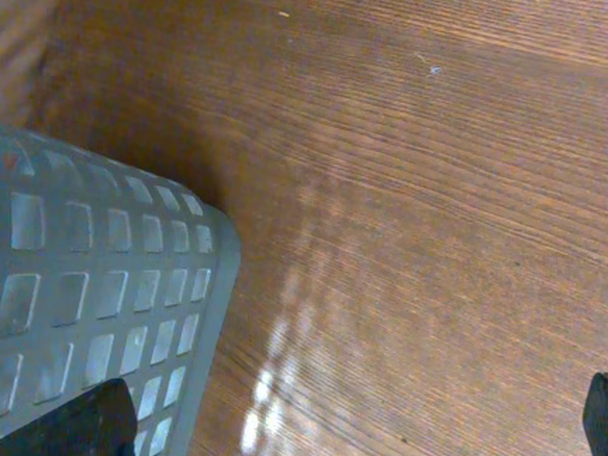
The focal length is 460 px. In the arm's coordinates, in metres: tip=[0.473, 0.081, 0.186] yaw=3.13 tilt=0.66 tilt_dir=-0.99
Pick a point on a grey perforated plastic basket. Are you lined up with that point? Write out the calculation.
Grey perforated plastic basket: at (75, 255)
Spot straight below the gripper: (490, 321)
Error right in the image ~ -0.156 m
Error up in the image ~ 0.034 m
Image right, in the arm's axes = (cos(yaw), sin(yaw)) = (cos(3.13), sin(3.13)) = (-1.000, 0.012)
Image up, in the arm's axes = (-sin(yaw), cos(yaw)) = (-0.012, -1.000)
Move = error right * image right + error up * image up = -0.156 * (-1.000, 0.012) + 0.034 * (-0.012, -1.000) = (0.156, -0.036) m
Goal = tip + move = (0.473, 0.081) + (0.156, -0.036) = (0.629, 0.045) m
Distance to move = sqrt(0.156**2 + (-0.036)**2) = 0.160 m
Lined up (within 0.02 m)? 0.160 >= 0.02, so no
